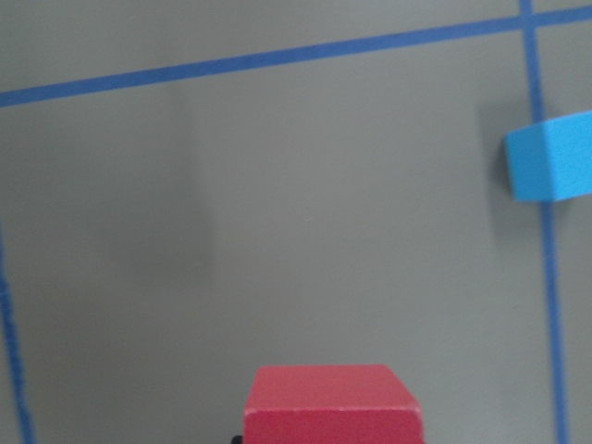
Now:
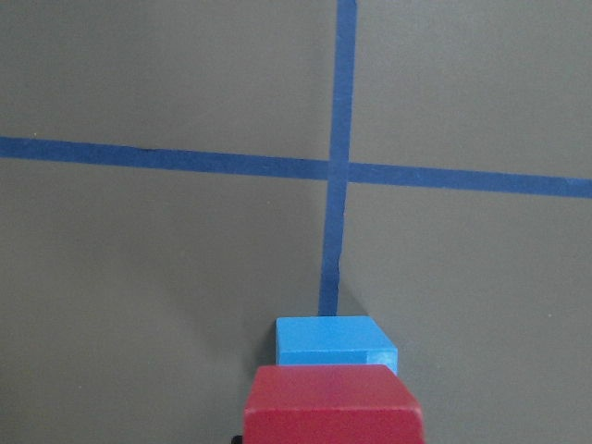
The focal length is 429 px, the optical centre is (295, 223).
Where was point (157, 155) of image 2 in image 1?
[396, 39]
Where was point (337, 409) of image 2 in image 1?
moved
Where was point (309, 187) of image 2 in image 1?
[500, 40]
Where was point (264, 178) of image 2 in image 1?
[468, 40]
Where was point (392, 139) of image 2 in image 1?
out of view
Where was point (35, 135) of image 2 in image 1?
[314, 43]
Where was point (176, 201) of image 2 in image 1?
[413, 68]
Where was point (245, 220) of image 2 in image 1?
[461, 72]
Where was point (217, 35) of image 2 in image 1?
out of view
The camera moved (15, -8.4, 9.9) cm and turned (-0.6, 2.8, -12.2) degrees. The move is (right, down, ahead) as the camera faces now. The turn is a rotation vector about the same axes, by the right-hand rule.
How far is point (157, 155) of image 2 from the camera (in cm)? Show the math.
Same point in image 1: (396, 39)
Lens distortion: small
Corrected for the turn = (396, 39) rotated by (0.6, -2.8, 12.2) degrees = (411, 59)
Parallax in x = 411 − 157 = 254 px
Pixels from centre = 411 − 295 = 116 px
Depth = (focal length × move right − pixels from centre × move ahead) ÷ parallax = (429 × 15 − 116 × 9.9) ÷ 254 = (6435 − 1148.4) ÷ 254 = 5286.6 ÷ 254 = 20.8 cm
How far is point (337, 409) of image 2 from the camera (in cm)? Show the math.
Same point in image 1: it moved, so can't triangulate
Depth ≈ 12.3 cm
